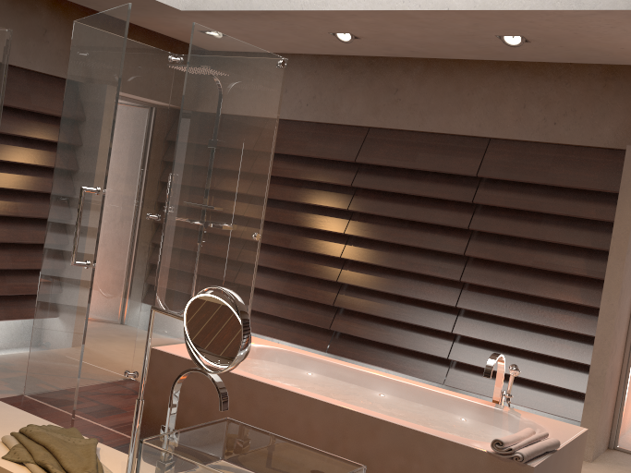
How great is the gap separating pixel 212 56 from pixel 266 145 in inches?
29.3

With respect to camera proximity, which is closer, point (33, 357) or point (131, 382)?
point (33, 357)

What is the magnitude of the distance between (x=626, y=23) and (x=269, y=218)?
11.0 feet

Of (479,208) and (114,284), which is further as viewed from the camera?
(479,208)

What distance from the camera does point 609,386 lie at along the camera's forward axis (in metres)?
5.42

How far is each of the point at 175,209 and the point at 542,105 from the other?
2.84 meters

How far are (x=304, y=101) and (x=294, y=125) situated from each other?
0.23 m

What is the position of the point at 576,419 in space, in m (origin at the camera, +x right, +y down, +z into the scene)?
(1.70, 1.20, 5.52)

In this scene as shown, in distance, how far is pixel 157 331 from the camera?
14.1ft

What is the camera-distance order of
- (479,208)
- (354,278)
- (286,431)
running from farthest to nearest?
(354,278)
(479,208)
(286,431)

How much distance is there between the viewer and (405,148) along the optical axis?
628cm

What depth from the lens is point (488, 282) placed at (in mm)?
5852

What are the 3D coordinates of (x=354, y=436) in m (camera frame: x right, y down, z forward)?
(0.17, 0.88, 3.64)

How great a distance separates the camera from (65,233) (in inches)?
172

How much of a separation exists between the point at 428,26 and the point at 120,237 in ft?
7.59

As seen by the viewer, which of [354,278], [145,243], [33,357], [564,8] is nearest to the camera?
[564,8]

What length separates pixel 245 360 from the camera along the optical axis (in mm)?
4683

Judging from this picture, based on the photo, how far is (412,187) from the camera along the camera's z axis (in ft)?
20.3

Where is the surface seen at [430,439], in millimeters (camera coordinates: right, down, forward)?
(477, 841, 3457)

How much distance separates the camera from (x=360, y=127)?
21.5ft

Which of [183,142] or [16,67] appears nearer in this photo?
[183,142]

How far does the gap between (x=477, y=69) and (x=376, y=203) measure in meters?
1.23

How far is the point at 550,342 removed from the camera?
5.66 m
